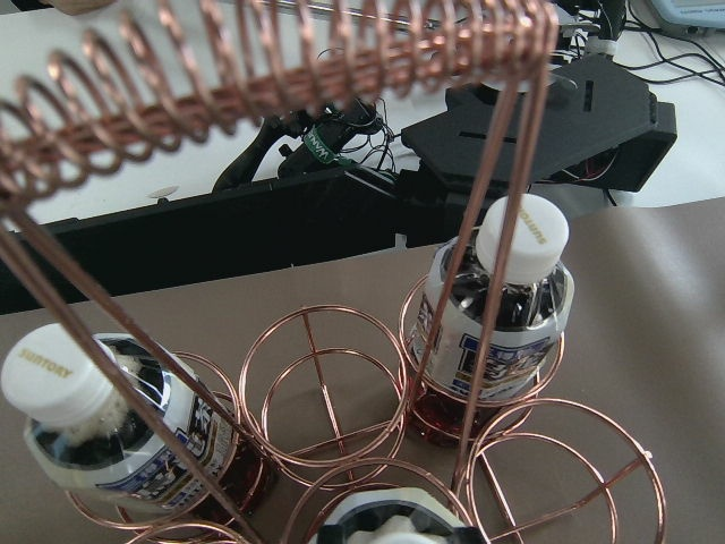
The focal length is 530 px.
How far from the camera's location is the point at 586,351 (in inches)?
15.54

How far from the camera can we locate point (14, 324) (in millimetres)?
421

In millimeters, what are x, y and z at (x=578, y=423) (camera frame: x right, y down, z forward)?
(149, 103, 365)

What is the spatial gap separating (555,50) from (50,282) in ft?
2.173

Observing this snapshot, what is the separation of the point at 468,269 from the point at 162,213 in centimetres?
29.4

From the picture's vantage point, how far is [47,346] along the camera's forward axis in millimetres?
174

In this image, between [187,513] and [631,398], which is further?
[631,398]

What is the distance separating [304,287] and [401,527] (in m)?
0.281

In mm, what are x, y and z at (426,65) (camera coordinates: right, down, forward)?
(10, -35, 87)

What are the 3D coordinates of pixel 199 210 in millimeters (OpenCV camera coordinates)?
(-134, -53, 432)

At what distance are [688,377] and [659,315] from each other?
0.052 metres

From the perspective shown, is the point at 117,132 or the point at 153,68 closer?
the point at 117,132

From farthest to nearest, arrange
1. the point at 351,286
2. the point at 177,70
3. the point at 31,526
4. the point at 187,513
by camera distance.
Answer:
the point at 177,70 → the point at 351,286 → the point at 31,526 → the point at 187,513

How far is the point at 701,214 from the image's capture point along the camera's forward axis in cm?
46.4

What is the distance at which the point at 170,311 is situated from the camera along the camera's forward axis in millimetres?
424

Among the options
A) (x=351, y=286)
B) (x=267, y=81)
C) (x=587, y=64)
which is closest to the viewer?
(x=267, y=81)

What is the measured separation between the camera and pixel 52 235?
0.413 m

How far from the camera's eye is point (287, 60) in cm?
77.1

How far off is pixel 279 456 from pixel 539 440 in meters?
0.185

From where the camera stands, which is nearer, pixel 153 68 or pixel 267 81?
pixel 267 81

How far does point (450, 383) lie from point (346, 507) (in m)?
0.101

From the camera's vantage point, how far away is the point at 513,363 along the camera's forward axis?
23.6cm

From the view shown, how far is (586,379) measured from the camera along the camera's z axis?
1.256ft
